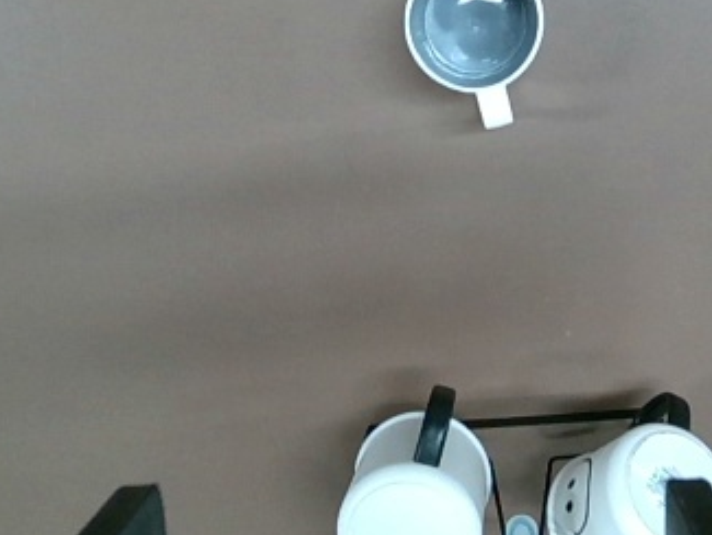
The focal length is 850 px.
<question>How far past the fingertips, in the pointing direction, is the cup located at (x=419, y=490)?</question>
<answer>31.7 centimeters forward.</answer>
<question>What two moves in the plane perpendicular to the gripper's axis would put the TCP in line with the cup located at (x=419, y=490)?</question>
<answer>1.7 centimeters left; 15.5 centimeters down.</answer>
